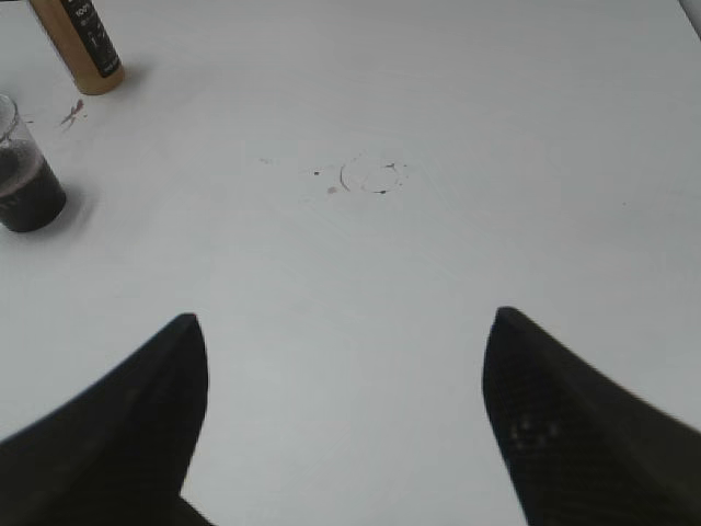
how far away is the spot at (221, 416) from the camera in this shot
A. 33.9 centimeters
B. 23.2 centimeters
A.
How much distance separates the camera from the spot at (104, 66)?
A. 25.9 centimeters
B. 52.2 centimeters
B.
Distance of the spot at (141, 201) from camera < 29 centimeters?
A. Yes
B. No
B.
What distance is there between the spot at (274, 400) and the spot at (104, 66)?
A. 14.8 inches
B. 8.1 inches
A.
